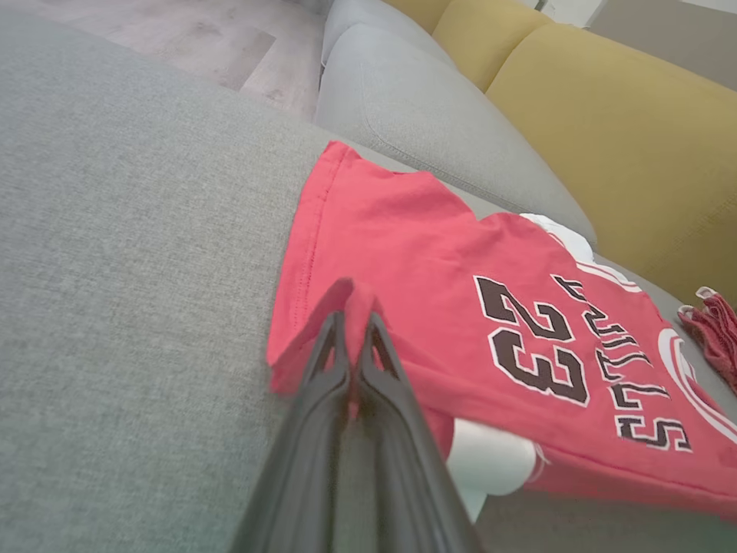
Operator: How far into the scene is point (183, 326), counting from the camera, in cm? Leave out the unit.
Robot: 16
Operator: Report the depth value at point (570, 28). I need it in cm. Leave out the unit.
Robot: 129
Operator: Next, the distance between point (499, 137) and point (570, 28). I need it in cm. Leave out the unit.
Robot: 79
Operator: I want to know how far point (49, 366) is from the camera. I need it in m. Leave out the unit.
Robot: 0.13
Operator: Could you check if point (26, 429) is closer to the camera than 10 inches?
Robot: Yes.
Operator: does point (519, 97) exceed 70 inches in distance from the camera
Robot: No.
